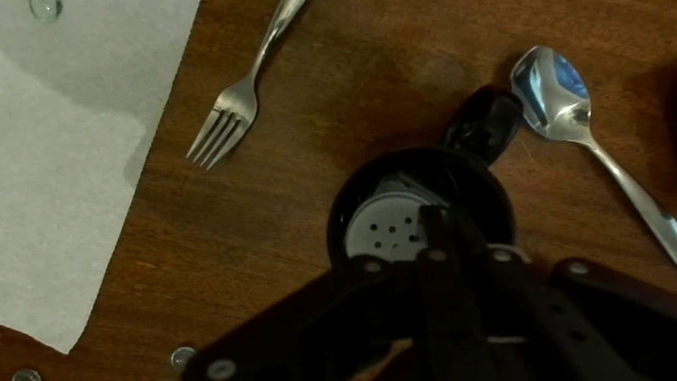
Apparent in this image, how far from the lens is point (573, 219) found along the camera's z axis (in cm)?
28.1

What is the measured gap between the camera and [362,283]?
11.2 centimetres

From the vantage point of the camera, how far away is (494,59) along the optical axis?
0.881 feet

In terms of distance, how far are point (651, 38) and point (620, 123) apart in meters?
0.051

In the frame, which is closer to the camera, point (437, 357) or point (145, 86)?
point (437, 357)

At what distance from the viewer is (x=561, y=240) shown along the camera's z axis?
11.16 inches

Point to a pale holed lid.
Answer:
[384,228]

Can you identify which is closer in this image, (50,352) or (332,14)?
(332,14)

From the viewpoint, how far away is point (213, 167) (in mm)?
291

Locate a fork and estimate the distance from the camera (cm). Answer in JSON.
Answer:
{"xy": [238, 97], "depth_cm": 27.8}

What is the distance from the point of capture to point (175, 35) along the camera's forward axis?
277 mm

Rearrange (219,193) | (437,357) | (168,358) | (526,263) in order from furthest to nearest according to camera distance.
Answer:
1. (168,358)
2. (219,193)
3. (526,263)
4. (437,357)

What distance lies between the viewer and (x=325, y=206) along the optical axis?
292 mm

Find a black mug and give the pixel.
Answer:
(485, 177)

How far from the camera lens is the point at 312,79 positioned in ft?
0.909

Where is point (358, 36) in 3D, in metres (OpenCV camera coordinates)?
(0.012, -0.092, 0.271)

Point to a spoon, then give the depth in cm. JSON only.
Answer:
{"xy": [544, 97], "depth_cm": 25.2}

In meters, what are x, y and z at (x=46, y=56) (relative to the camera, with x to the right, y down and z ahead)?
(-0.176, -0.081, 0.284)

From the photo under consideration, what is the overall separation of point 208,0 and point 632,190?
0.275m

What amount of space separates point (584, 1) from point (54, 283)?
376 millimetres

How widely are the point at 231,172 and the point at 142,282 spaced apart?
9.7 cm
